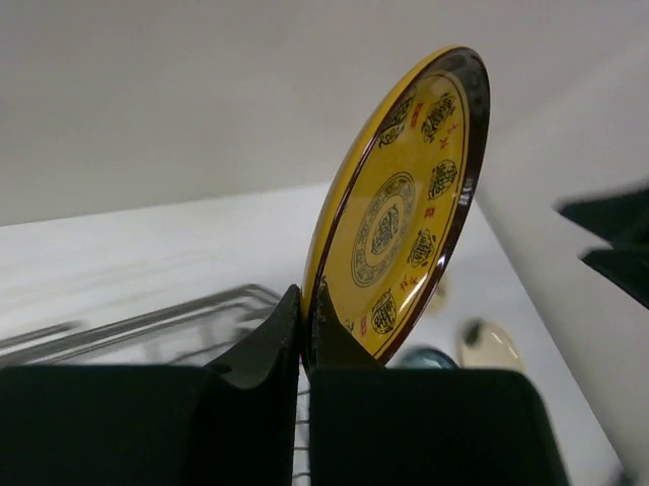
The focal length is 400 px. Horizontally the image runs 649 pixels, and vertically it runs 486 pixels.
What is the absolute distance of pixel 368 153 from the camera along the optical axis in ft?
0.377

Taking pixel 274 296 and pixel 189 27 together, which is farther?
pixel 274 296

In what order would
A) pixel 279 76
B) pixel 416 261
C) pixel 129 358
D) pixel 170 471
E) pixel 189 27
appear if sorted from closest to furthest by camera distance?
pixel 170 471 → pixel 416 261 → pixel 189 27 → pixel 279 76 → pixel 129 358

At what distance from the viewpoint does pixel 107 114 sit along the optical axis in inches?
14.41

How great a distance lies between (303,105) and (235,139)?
9.2 cm

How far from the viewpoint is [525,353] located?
780 mm

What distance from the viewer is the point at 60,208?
0.468 m

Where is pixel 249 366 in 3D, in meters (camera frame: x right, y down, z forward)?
(-0.014, 0.023, 0.077)

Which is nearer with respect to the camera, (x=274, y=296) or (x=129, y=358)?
(x=129, y=358)

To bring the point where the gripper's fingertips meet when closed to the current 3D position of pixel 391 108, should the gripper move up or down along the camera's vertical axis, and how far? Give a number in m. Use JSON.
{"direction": "up", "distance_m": 0.058}

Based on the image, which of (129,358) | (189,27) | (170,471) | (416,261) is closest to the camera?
(170,471)

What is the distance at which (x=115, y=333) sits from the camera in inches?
18.25

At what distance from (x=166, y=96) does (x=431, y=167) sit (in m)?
0.287

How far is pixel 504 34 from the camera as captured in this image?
50.4cm

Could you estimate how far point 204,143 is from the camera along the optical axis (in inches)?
18.39

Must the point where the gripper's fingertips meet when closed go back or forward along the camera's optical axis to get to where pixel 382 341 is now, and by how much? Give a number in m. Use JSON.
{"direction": "forward", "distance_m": 0.063}

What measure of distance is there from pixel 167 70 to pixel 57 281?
285mm

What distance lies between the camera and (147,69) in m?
0.336

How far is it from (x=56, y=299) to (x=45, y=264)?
0.045m

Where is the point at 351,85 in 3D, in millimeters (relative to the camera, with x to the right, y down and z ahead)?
(32, -193, 475)

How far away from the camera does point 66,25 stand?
275mm

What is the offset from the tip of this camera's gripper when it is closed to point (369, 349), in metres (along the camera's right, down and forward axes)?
(0.029, 0.036, 0.055)

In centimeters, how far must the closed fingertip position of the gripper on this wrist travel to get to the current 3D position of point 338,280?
2.3

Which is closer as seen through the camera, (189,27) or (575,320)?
(189,27)

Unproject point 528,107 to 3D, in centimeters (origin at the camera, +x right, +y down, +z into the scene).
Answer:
(40.1, -27.3, 77.5)

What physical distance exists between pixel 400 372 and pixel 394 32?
457 mm

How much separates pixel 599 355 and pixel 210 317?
30.06 inches
